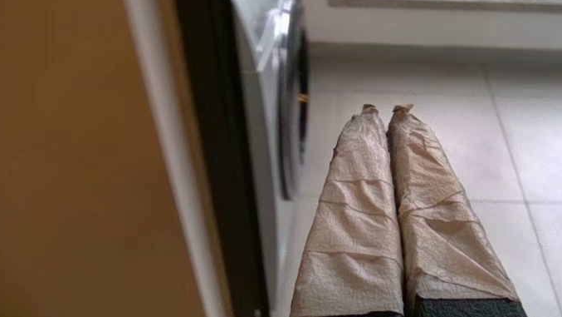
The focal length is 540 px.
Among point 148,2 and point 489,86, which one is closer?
point 148,2

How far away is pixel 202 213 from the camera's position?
0.629m

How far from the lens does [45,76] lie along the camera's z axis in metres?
0.429

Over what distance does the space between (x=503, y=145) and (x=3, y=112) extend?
1.751m

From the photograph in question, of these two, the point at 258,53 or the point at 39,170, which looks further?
the point at 258,53

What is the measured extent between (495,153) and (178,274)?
60.56 inches

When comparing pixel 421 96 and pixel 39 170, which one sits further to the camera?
pixel 421 96

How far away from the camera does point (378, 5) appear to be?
7.291ft

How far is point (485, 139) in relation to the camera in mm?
1911

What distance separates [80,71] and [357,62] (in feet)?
6.594

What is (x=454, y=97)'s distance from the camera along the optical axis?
211.0 cm

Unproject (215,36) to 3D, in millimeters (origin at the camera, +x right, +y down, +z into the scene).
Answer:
(-56, -108, 490)

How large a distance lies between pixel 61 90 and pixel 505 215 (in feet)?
4.864

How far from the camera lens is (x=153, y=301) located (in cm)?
62.4

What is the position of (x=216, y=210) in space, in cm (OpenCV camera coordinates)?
(-7.3, 6.1, 64.2)

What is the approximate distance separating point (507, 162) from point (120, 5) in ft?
5.545

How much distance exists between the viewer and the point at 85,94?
1.435ft

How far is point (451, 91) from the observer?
7.060 feet

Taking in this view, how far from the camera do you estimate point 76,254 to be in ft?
1.907

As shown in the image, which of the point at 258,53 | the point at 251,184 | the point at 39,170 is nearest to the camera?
the point at 39,170

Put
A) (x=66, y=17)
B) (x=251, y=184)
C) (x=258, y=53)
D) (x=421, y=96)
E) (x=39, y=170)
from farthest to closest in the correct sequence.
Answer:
(x=421, y=96) → (x=258, y=53) → (x=251, y=184) → (x=39, y=170) → (x=66, y=17)

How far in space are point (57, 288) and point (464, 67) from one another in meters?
2.023

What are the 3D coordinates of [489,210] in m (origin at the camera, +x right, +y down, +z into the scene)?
(0.655, 0.165, 1.640)
